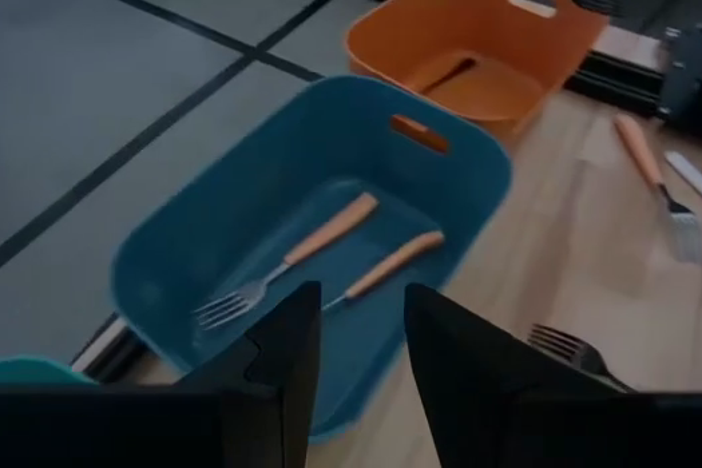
In terms of the image's left and right, which way does the black fork at (550,340) go to reach the blue bin at (330,151)?
[A] right
[B] left
B
To reach the black fork at (550,340) in this image, which way should the blue bin at (330,151) go vertically?
[A] down
[B] up
A
